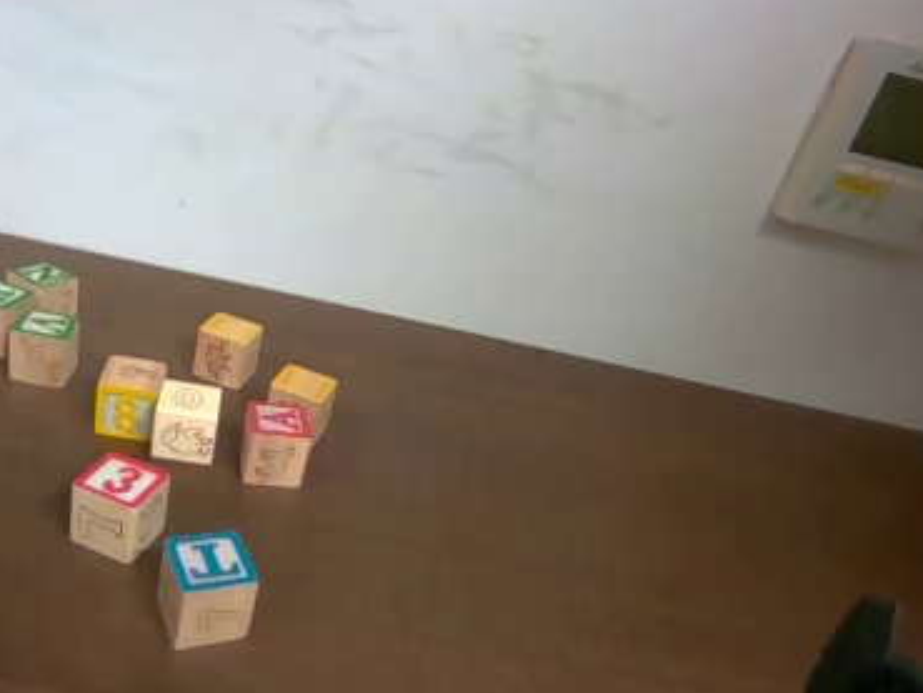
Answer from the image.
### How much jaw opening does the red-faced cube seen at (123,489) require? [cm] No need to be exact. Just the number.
4

